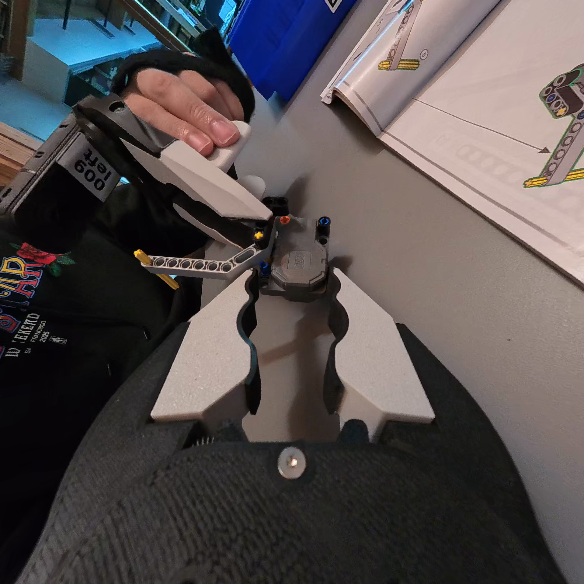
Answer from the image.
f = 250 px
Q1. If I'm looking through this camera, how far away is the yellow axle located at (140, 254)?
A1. 13.5 centimeters

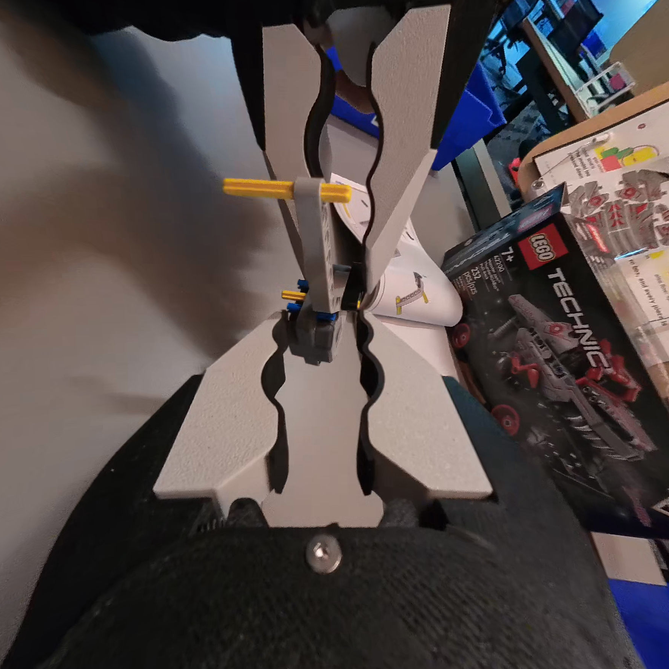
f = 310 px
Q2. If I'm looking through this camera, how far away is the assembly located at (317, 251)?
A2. 10.3 centimeters

